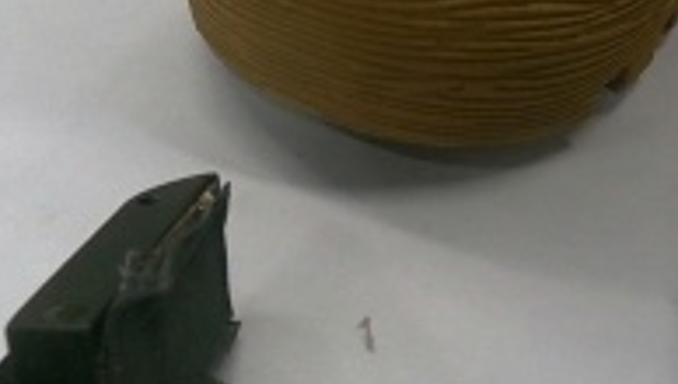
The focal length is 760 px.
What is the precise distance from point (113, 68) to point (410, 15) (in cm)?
7.0

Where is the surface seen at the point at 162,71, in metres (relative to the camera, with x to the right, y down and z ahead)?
(-0.032, -0.022, 0.142)

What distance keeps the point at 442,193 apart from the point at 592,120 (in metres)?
0.031

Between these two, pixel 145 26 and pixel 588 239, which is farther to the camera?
pixel 145 26

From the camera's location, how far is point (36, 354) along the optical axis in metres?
0.065

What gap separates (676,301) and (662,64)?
0.161 ft

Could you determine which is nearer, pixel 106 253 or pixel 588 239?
pixel 106 253

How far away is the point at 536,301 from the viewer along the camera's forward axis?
108mm

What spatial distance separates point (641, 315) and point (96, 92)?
0.100m

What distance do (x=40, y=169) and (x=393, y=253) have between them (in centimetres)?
6.1

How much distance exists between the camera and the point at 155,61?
0.473 feet

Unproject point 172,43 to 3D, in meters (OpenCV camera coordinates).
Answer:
(-0.031, -0.028, 0.147)

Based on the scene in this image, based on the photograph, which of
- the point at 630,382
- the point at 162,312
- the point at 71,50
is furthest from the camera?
the point at 71,50

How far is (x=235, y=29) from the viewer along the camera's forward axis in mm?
111

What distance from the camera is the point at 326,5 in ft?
0.325

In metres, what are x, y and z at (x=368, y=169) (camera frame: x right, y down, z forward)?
(0.005, -0.004, 0.125)

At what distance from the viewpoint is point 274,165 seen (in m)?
0.127

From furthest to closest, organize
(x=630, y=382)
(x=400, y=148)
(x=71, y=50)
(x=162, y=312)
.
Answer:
(x=71, y=50), (x=400, y=148), (x=630, y=382), (x=162, y=312)

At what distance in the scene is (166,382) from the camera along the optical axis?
76mm

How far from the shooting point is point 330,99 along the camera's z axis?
0.109 m

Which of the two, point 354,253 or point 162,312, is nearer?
point 162,312

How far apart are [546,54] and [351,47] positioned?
2.6cm

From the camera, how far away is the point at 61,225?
0.404 ft
